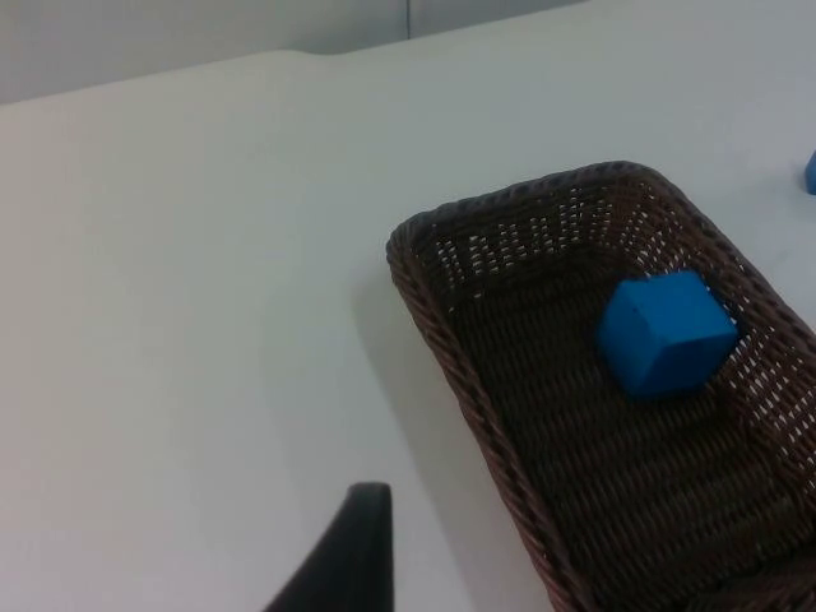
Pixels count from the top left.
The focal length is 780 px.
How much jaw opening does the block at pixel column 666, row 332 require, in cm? 7.2 centimeters.
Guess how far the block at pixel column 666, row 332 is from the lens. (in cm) 43.1 centimeters.
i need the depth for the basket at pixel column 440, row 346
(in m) 0.424 meters.
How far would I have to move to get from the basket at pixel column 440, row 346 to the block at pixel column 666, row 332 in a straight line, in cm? 12.4 centimeters.
